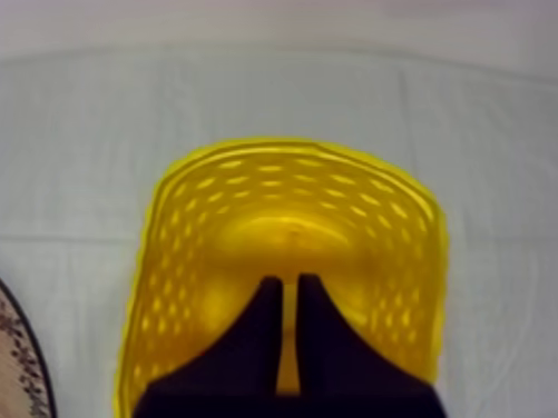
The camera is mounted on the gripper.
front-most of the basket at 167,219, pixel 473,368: The basket at 167,219
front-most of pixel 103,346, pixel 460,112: Pixel 103,346
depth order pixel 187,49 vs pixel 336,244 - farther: Pixel 187,49
